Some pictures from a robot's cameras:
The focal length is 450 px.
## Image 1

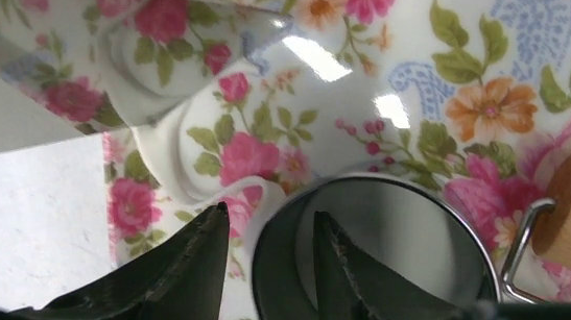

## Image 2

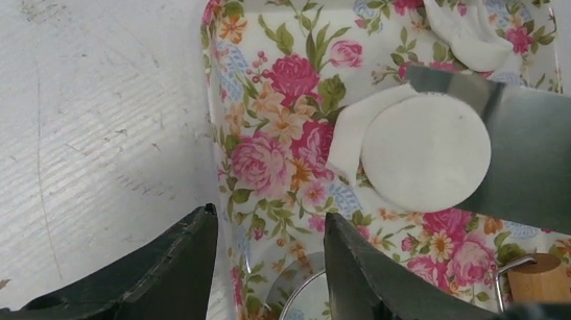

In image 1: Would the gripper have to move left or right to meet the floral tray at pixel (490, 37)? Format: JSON {"answer": "right"}
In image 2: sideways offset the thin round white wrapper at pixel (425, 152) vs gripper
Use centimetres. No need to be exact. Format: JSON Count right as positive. {"right_cm": 7}
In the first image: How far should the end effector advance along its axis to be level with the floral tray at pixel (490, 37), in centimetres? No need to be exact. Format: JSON {"answer_cm": 4}
